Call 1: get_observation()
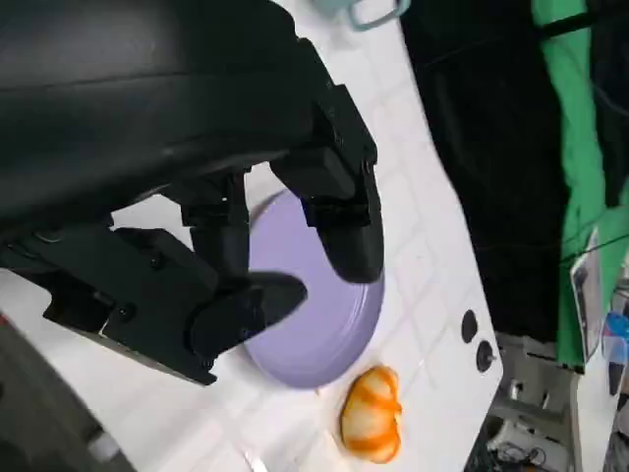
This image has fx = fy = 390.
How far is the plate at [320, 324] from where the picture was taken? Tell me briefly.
It's 15.5 inches away.
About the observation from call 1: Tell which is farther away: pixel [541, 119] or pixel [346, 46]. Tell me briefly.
That would be pixel [541, 119].
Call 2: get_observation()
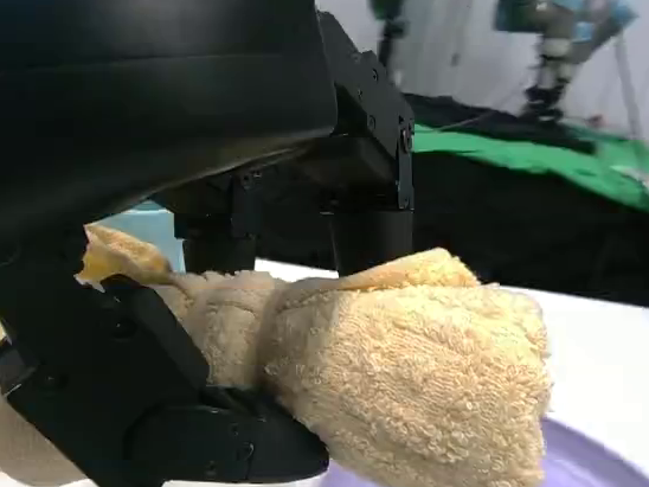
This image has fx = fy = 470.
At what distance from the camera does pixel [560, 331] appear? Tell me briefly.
Roughly 17.4 inches from the viewpoint.
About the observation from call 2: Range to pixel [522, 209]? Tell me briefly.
29.1 inches, roughly.
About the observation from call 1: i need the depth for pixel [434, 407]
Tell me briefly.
22.6 inches.
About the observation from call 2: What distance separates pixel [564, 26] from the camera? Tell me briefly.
About 40.0 inches.
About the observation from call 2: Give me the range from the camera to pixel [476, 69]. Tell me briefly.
The camera is 58.5 inches from pixel [476, 69].
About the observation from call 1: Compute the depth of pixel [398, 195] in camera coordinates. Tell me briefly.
20.1 inches, roughly.
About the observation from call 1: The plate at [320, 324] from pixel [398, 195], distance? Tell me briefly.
They're about 8.4 inches apart.
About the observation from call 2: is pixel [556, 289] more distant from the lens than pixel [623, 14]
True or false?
False
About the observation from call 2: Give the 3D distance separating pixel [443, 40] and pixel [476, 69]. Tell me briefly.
Around 5.5 inches, point to point.
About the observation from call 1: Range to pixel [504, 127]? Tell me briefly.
Looks like 30.4 inches.
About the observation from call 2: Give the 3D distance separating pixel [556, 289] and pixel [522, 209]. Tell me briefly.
My estimate is 6.0 inches.
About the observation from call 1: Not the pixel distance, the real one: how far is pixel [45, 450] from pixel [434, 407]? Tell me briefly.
The distance is about 31.2 inches.
